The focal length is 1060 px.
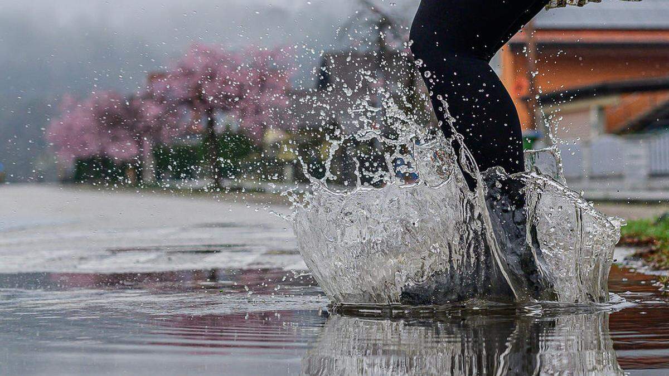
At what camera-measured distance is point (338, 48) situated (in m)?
5.99

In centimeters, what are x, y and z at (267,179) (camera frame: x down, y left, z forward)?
(-24, 191, 3005)

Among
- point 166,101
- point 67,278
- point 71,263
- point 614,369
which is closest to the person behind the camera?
point 614,369

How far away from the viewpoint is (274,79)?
2353 centimetres

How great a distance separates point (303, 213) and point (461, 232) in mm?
516

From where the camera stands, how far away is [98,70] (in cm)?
392

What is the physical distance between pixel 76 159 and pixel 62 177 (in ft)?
3.39

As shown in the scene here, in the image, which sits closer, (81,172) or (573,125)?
(573,125)

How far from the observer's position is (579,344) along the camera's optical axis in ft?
5.56

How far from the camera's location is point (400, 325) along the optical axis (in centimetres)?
201

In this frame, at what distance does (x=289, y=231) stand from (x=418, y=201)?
5.11m

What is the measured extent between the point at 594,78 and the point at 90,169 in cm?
2211

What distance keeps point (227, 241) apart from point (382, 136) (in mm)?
3527

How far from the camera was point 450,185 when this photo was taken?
2406 mm

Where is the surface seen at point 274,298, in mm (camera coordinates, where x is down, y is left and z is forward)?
(280, 153, 2664)

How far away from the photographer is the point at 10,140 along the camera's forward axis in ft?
14.1

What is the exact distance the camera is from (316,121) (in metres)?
29.9

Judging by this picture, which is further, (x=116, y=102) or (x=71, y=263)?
(x=116, y=102)

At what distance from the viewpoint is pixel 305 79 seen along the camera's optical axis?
509cm

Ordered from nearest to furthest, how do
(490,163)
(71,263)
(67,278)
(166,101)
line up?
1. (490,163)
2. (67,278)
3. (71,263)
4. (166,101)

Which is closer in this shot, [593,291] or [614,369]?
[614,369]

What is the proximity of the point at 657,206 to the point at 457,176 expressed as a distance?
1439 cm

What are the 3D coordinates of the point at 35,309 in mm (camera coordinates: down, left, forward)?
(279, 684, 2414)
